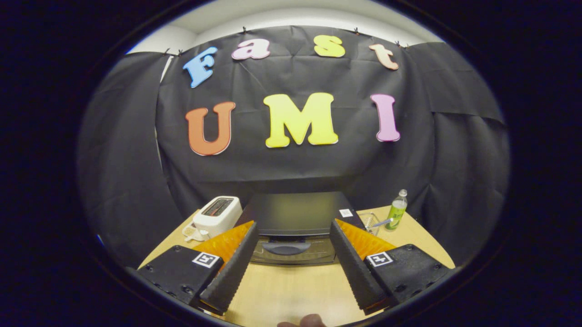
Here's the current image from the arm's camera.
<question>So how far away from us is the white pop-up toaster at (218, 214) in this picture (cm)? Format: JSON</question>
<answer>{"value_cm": 39.6}</answer>
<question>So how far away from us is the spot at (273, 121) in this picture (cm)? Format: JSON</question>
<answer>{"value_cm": 64.5}</answer>
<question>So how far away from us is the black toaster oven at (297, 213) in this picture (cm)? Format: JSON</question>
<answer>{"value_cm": 37.4}</answer>
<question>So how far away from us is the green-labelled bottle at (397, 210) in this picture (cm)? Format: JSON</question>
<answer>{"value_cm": 39.4}</answer>
